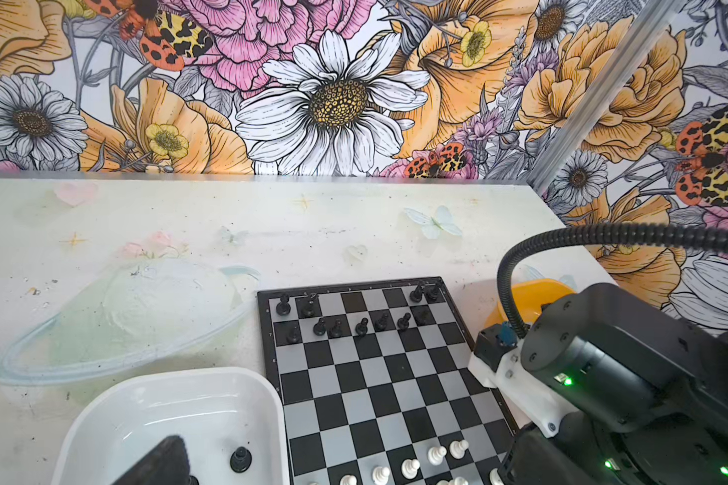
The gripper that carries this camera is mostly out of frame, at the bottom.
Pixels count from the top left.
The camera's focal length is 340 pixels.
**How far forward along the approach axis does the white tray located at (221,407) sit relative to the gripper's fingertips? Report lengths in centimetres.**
18.6 centimetres

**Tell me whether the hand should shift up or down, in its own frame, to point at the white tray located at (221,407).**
down

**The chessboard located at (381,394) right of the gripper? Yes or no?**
yes

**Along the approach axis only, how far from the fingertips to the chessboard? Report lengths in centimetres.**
22.3 centimetres

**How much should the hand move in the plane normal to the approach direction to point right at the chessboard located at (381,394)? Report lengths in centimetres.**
right: 3.5 centimetres / down: 21.3 centimetres

